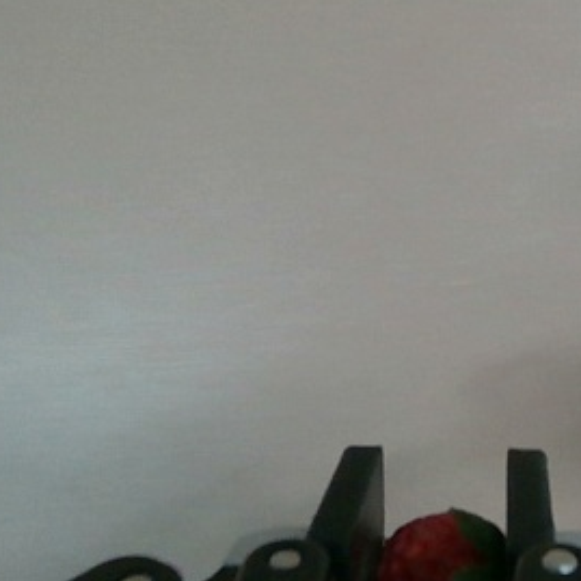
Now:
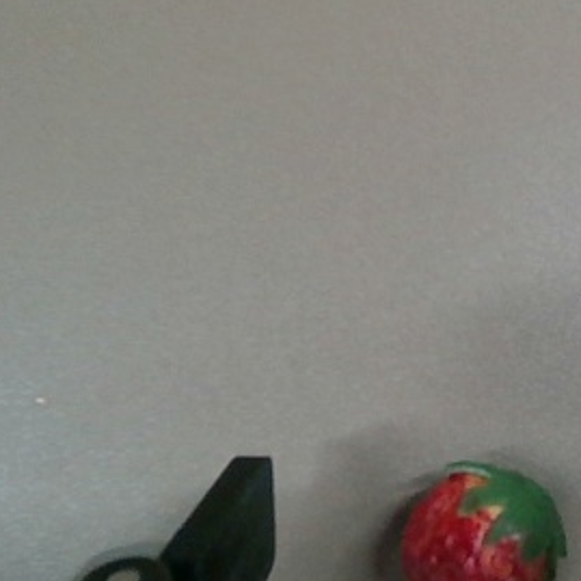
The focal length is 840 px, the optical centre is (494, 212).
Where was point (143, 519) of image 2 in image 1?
[550, 359]
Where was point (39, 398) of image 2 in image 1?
[467, 281]
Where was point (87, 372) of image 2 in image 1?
[496, 261]
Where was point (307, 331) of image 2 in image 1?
out of view
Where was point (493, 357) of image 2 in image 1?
out of view
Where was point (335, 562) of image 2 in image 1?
out of view
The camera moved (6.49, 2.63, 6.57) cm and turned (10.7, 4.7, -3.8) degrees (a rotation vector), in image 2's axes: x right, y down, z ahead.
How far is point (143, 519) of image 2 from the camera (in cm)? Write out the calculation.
Match in image 1: (550, 359)
Lens distortion: small
Corrected for the turn = (550, 359) rotated by (-10.7, -4.7, 3.8) degrees = (466, 529)
Parallax in x = 466 - 143 = 323 px
Pixels from centre = 466 - 494 = -28 px
Depth = (focal length * move right - pixels from centre * move ahead) / parallax = (840 * 6.49 - (-28) * 6.57) / 323 = (5451.6 - (-183.96)) / 323 = 5635.56 / 323 = 17.4 cm
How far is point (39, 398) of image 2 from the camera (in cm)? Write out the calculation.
Match in image 1: (467, 281)
Lens distortion: small
Corrected for the turn = (467, 281) rotated by (-10.7, -4.7, 3.8) degrees = (385, 440)
Parallax in x = 385 - 39 = 346 px
Pixels from centre = 385 - 494 = -109 px
Depth = (focal length * move right - pixels from centre * move ahead) / parallax = (840 * 6.49 - (-109) * 6.57) / 346 = (5451.6 - (-716.13)) / 346 = 6167.73 / 346 = 17.8 cm
